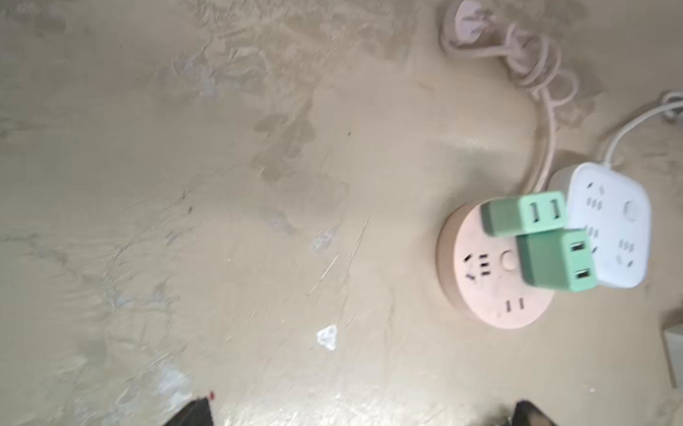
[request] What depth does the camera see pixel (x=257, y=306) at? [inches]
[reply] That's 9.7 in.
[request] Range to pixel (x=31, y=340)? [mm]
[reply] The depth is 221 mm.
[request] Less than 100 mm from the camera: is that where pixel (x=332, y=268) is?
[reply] No.
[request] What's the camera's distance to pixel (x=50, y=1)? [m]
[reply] Around 0.241 m.
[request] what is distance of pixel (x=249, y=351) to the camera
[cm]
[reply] Looks like 24.3 cm.
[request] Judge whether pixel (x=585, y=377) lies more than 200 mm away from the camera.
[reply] Yes.
